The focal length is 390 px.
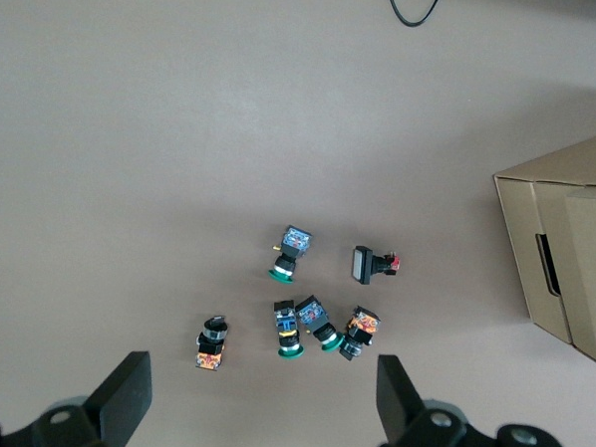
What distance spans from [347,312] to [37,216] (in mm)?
471

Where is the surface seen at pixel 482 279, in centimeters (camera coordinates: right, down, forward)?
(28.2, 8.5, 58.9)

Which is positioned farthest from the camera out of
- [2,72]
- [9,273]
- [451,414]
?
[9,273]

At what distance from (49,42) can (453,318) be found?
0.699 m

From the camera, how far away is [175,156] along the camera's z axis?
53.8 centimetres

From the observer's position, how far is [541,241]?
1.640 feet

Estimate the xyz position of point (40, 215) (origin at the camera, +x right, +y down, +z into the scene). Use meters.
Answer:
(-0.367, -0.011, 0.541)

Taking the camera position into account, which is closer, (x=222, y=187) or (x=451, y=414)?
(x=451, y=414)

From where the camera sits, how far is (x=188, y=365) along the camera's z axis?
586 millimetres

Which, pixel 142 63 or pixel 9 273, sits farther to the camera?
pixel 9 273

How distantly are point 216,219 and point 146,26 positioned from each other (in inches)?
10.89

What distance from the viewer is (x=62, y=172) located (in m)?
0.533

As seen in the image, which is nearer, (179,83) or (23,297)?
(179,83)

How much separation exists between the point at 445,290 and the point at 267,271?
27.1 centimetres

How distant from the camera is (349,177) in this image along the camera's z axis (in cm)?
55.5

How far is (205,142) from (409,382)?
474 millimetres

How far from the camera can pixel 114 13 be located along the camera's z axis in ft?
1.657

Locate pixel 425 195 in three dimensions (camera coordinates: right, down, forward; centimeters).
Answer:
(18.5, -4.1, 56.4)

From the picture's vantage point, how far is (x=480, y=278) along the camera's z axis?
588 millimetres

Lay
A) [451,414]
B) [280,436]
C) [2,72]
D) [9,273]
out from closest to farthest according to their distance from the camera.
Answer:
[451,414], [2,72], [9,273], [280,436]

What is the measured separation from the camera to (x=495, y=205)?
0.572 metres

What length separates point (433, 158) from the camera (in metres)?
0.557

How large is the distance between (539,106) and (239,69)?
43.0 centimetres
